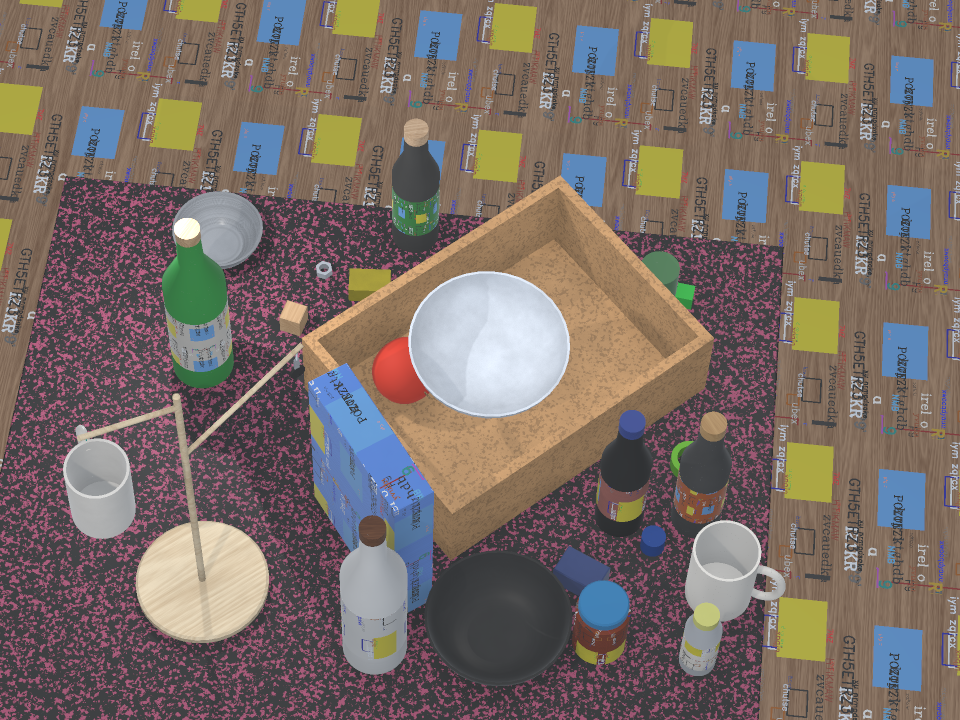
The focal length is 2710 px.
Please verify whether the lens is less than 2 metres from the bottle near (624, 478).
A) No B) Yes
A)
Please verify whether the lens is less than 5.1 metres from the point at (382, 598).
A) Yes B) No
A)
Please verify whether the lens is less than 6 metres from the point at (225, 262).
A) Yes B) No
A)
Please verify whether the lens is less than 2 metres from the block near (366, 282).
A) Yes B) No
B)
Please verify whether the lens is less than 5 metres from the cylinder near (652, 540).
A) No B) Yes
B)
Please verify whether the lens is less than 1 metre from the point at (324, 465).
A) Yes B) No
B)
